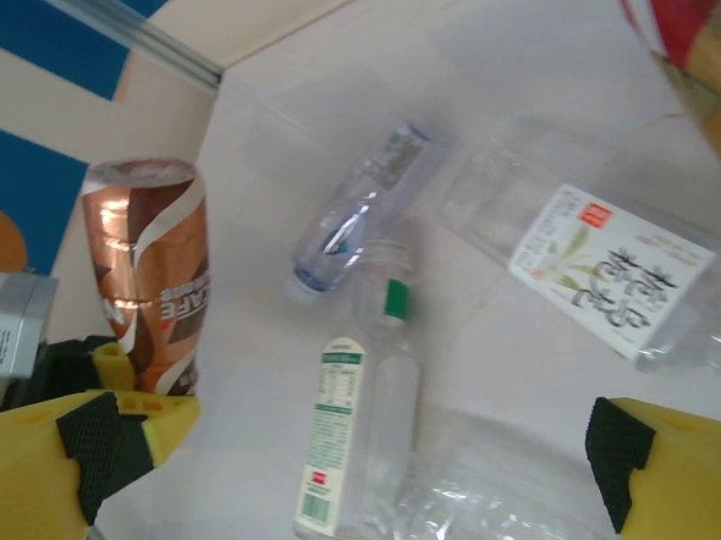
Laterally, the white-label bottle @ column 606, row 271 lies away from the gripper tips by 12.4 cm right.
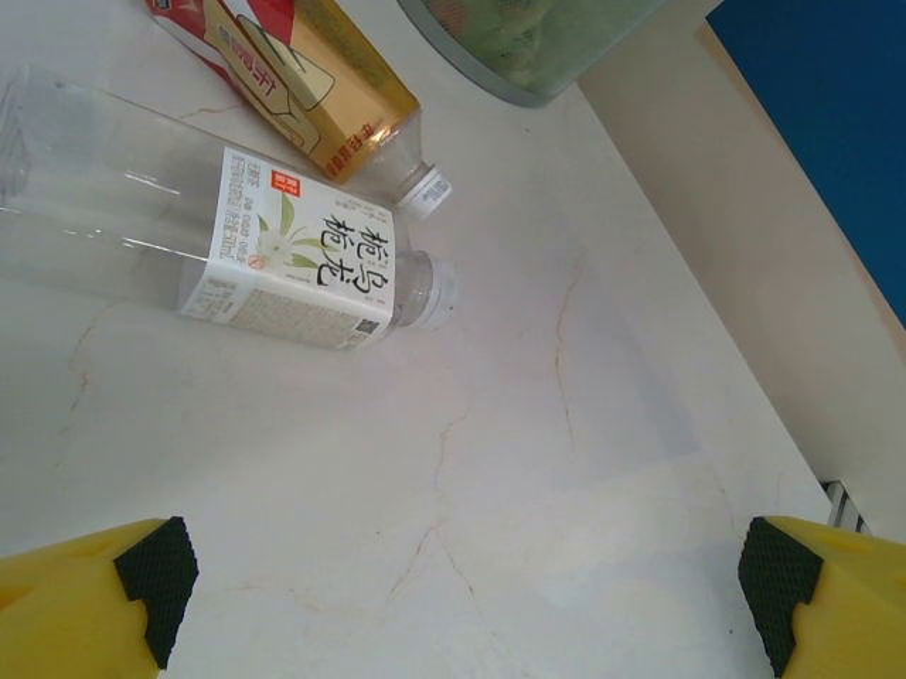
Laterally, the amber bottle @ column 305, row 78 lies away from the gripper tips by 7.5 cm left.
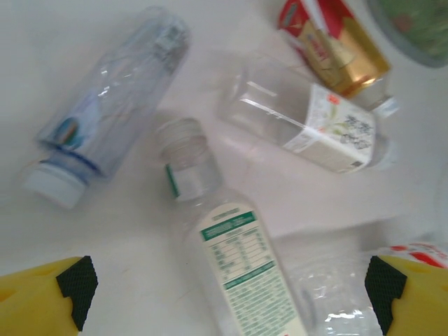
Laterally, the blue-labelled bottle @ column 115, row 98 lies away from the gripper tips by 8.1 cm left.
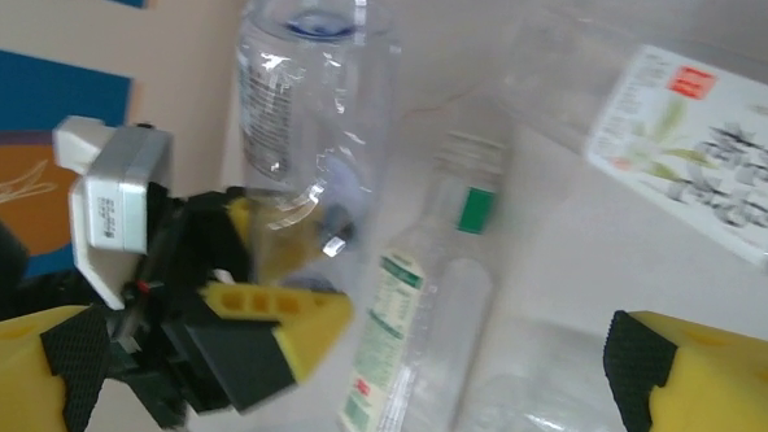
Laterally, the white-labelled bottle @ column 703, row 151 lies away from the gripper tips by 13.3 cm right.
